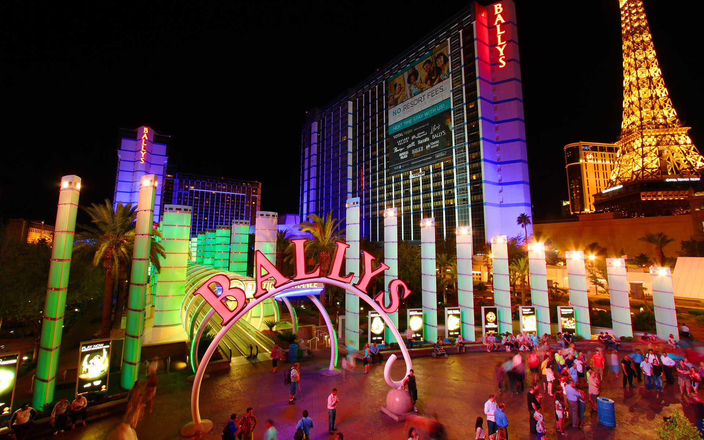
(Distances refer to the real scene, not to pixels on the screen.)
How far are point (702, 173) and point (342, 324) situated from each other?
104963 millimetres

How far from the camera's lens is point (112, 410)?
1151 cm

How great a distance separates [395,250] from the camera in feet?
67.8

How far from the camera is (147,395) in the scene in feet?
37.4

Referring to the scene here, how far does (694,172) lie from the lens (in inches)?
3004

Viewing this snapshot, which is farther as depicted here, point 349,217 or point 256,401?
point 349,217

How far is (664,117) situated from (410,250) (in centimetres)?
8529

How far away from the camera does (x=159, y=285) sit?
2000 centimetres

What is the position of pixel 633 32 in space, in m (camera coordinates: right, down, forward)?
(68.52, -45.53, 75.62)

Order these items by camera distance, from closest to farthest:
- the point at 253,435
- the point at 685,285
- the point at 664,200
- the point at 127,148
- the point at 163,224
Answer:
the point at 253,435, the point at 163,224, the point at 685,285, the point at 127,148, the point at 664,200

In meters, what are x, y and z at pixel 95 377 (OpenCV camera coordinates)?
(-9.85, 6.06, 11.94)

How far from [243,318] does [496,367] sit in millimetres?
19463

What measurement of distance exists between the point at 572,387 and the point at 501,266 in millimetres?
12811

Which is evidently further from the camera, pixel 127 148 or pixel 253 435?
pixel 127 148

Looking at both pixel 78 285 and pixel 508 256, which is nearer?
pixel 78 285

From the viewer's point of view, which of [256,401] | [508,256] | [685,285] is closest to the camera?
[256,401]

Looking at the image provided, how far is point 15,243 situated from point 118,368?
48.3ft

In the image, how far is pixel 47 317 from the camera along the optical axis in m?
11.8

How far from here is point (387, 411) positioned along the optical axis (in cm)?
1120

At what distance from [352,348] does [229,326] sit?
32.6 feet

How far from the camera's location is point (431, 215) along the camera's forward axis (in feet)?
259

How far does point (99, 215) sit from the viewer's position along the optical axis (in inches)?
868

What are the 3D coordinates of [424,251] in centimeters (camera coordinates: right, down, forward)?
(498, 218, 2123)
